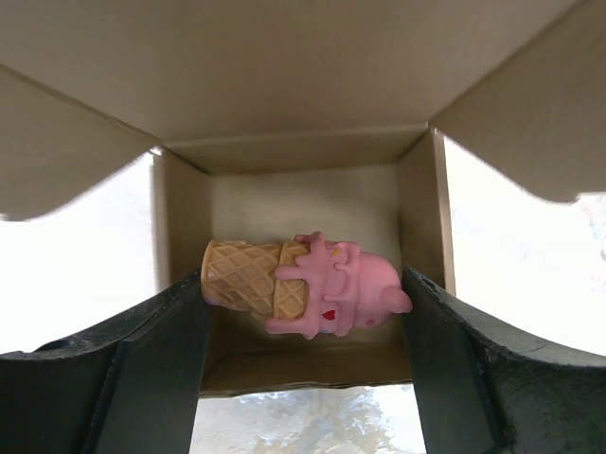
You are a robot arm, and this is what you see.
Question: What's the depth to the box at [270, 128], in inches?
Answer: About 5.3 inches

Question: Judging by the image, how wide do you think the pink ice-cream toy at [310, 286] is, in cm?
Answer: About 3.6 centimeters

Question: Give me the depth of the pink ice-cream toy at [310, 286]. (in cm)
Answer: About 11.8 centimeters

